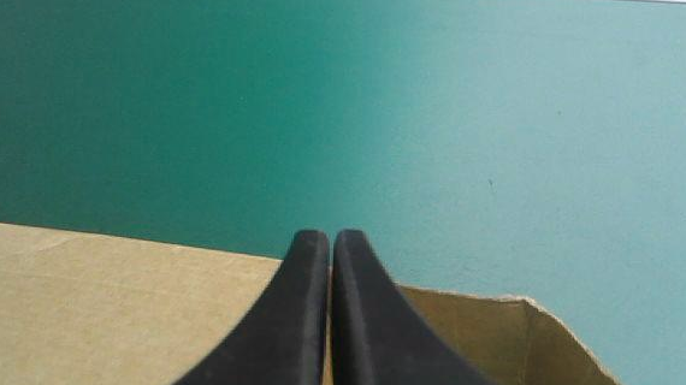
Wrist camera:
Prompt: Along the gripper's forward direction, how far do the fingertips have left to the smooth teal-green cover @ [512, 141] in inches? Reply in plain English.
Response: Roughly 14.1 inches ahead of the tips.

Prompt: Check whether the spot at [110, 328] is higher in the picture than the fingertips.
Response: No.

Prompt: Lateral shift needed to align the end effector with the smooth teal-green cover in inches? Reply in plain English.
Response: My estimate is 6.2 inches right.

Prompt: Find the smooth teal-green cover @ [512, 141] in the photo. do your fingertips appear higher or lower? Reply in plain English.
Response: In the photo, the fingertips appear lower than the smooth teal-green cover @ [512, 141].

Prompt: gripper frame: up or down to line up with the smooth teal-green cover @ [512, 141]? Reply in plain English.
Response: Move the gripper down.

